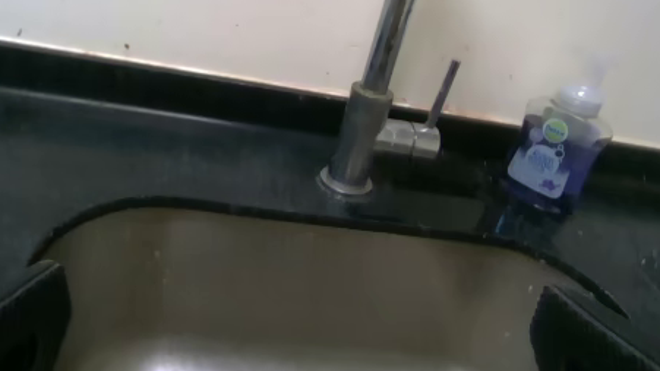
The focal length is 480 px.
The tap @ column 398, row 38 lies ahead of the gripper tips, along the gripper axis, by 11.3 in.
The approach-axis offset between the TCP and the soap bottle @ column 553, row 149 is 12.0 in.
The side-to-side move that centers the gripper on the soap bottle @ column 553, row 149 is 8.8 in to the right.
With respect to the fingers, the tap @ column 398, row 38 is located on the right.
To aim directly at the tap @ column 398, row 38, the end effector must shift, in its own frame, down.
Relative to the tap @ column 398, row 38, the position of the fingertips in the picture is lower.
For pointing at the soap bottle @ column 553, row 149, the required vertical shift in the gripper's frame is down.
